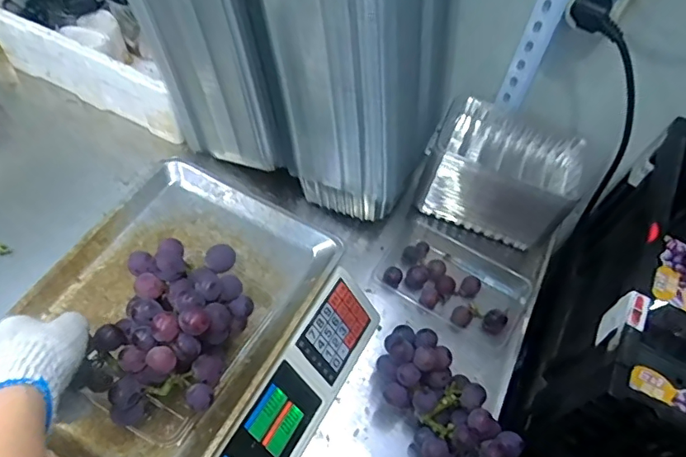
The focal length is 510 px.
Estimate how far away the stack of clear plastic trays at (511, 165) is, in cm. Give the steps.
Edges: (428, 149), (574, 204)
True size ≈ 21.2 cm
Size in the image = √((574 - 428)² + (204 - 149)²) = 156 px
Depth = focal length × true size / size in the image = 510 × 21.2 / 156 = 69.3 cm
